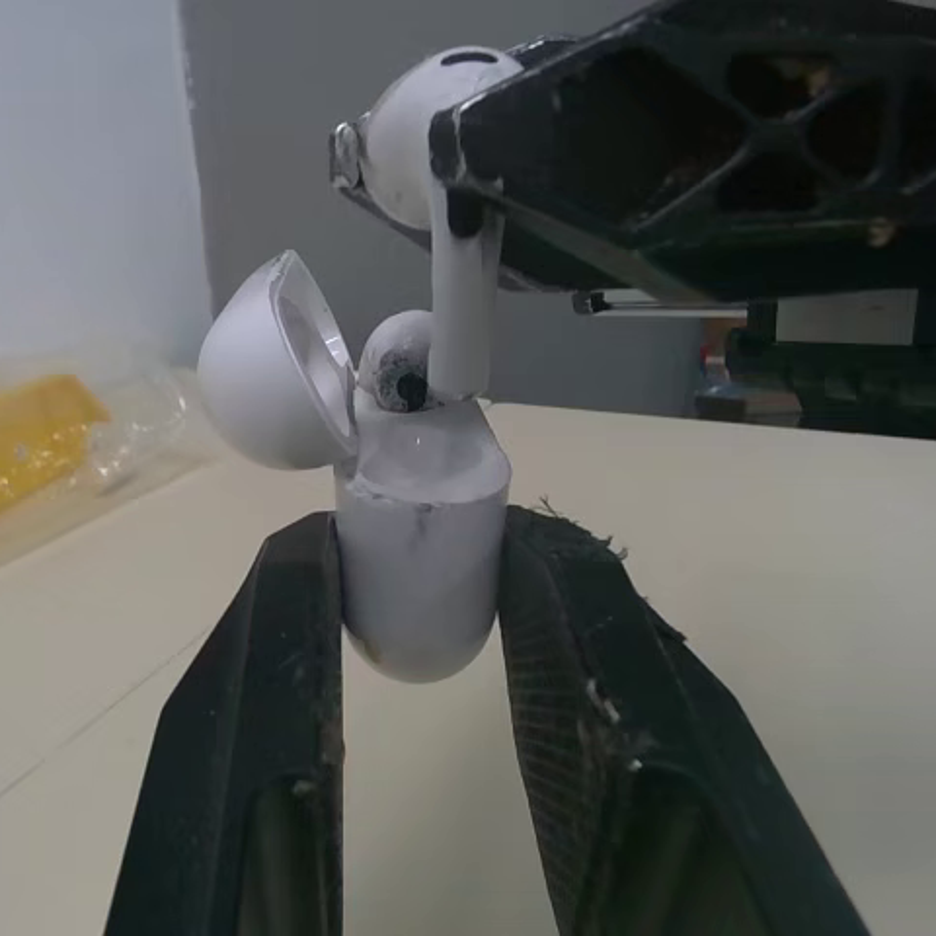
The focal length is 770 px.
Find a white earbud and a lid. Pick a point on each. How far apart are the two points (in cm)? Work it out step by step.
White earbud: at (406, 147), depth ≈ 7.6 cm
Lid: at (277, 361), depth ≈ 7.8 cm
Offset in the image plane ≈ 2.5 cm
Depth offset = 7.8 - 7.6 = 0.2 cm
Straight-line distance = √(offset in the image plane² + depth offset²) = √(2.5² + 0.2²) = 2.5 cm
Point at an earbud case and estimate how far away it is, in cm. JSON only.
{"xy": [418, 537], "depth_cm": 8.2}
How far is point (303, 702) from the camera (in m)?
0.063
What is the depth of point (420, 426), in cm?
8.5
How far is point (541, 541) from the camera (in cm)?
8.1
